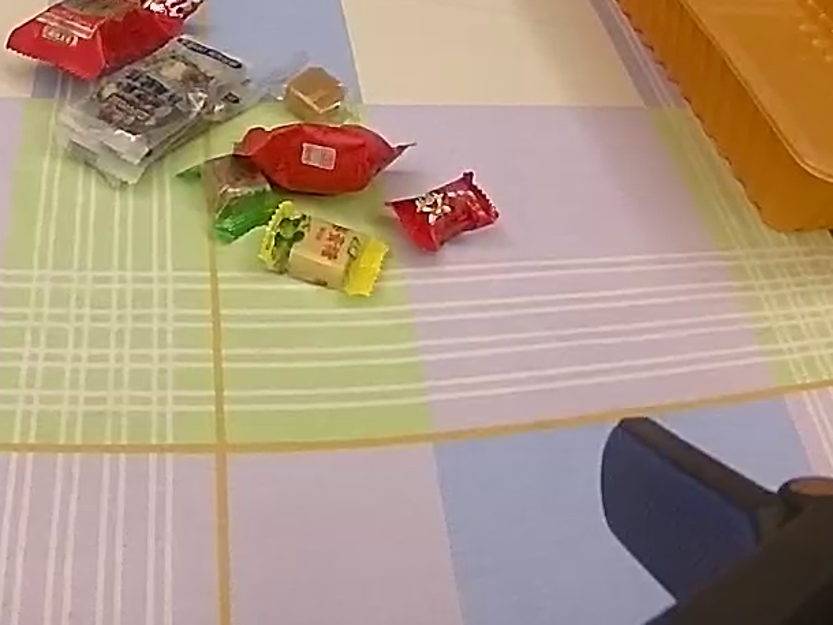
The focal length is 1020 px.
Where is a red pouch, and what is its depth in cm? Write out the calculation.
Location: (307, 156)
Edge pixels: (251, 158), (393, 158)
Apparent span = 393 - 251 = 142 px
Physical span ≈ 5.7 cm
Distance = focal length * physical span / apparent span = 1020 * 5.7 / 142 = 40.9 cm
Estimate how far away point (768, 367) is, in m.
0.37
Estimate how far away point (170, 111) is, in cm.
41.0
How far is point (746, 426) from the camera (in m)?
0.35
